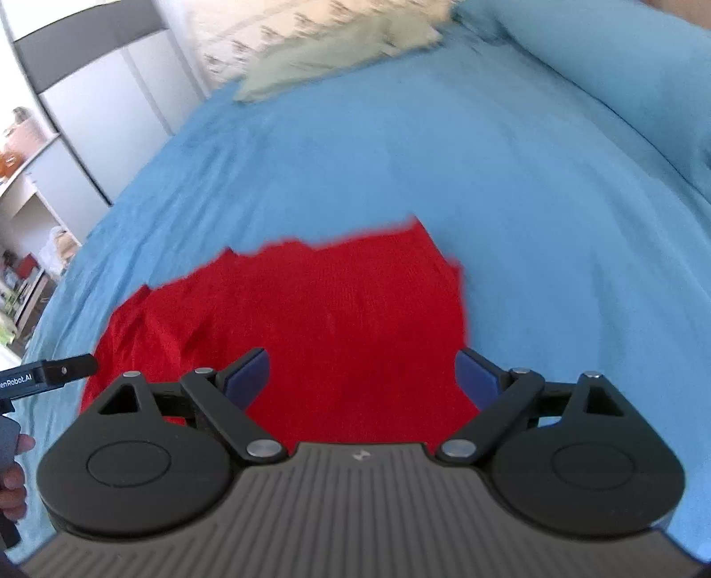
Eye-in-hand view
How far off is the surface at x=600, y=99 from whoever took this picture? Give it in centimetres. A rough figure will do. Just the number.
36
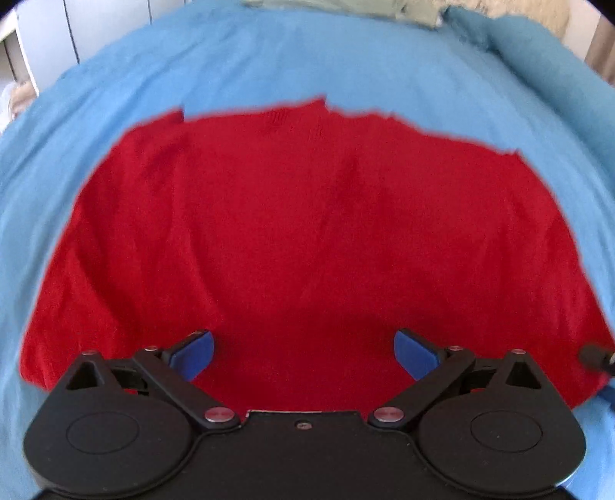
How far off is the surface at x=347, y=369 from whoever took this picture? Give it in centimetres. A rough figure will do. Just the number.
13
